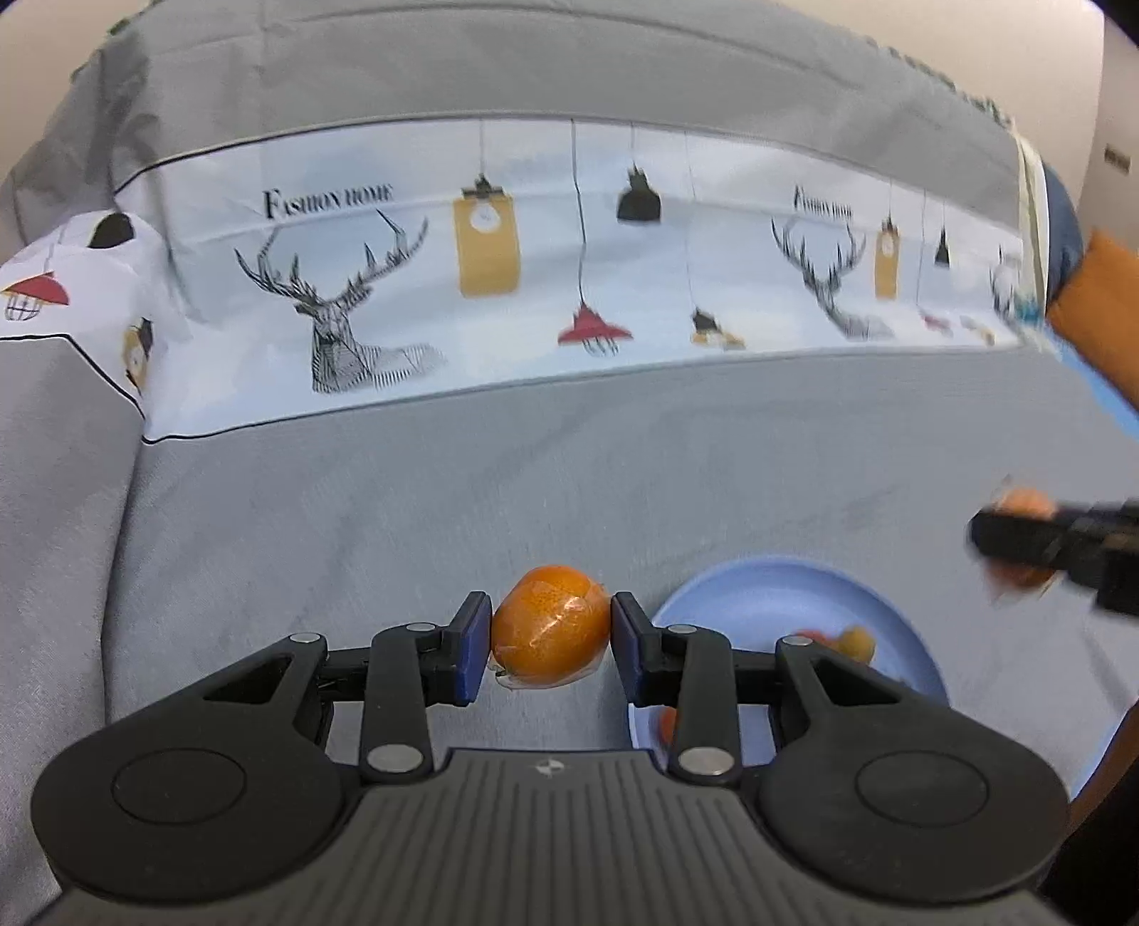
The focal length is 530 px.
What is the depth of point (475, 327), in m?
0.495
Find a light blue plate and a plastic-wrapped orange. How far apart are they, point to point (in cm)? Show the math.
Light blue plate: at (761, 599), depth ≈ 29.9 cm
Plastic-wrapped orange: at (552, 625), depth ≈ 13.8 cm
Offset in the image plane ≈ 13.1 cm
Depth offset = 29.9 - 13.8 = 16.1 cm
Total distance = sqrt(offset in the image plane^2 + depth offset^2) = sqrt(13.1^2 + 16.1^2) = 20.8 cm
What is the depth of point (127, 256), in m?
0.338
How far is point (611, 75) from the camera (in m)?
0.444
